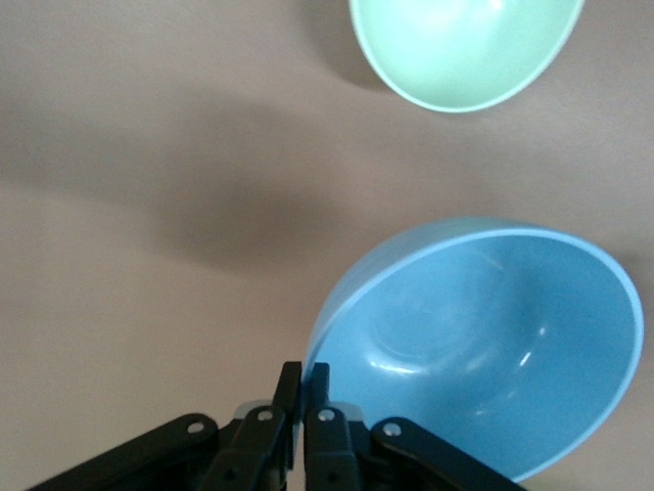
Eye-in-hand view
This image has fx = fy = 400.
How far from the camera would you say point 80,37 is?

About 255 millimetres

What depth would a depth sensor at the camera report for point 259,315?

About 364 millimetres

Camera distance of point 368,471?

About 108 millimetres

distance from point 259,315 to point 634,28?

About 368 millimetres

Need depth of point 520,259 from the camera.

About 173 millimetres

